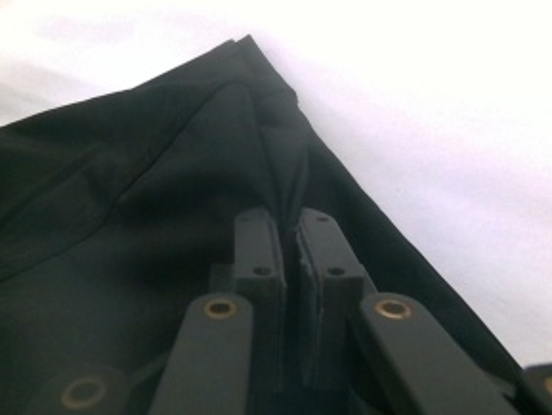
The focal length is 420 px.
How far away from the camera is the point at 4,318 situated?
0.15m

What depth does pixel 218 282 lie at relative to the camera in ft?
0.31

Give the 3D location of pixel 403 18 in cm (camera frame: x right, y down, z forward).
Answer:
(7.3, -10.9, 24.6)

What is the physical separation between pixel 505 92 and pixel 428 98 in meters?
0.03

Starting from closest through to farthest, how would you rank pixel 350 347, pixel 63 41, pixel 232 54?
pixel 350 347
pixel 232 54
pixel 63 41

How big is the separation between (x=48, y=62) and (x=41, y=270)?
0.596 feet

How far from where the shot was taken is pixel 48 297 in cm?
15.9

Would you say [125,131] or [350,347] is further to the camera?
[125,131]

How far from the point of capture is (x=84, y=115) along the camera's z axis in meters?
0.21

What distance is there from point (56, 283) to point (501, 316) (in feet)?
0.55

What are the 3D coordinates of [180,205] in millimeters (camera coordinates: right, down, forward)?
(-41, -1, 174)

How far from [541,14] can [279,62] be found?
0.452 ft

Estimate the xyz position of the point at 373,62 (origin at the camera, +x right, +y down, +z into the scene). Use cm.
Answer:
(5.2, -7.8, 22.8)

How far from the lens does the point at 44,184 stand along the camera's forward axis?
0.626 ft

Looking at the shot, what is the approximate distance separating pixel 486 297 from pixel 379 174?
6.5 cm

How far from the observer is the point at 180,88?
0.675 ft

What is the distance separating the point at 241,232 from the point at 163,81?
0.500ft

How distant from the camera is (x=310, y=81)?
22.7 cm

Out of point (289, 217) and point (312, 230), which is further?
point (289, 217)

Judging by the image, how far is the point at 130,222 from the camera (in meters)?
0.17

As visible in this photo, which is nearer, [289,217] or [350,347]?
[350,347]

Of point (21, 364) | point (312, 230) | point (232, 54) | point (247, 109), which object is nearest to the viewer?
point (312, 230)

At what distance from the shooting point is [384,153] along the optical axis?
19.2 cm
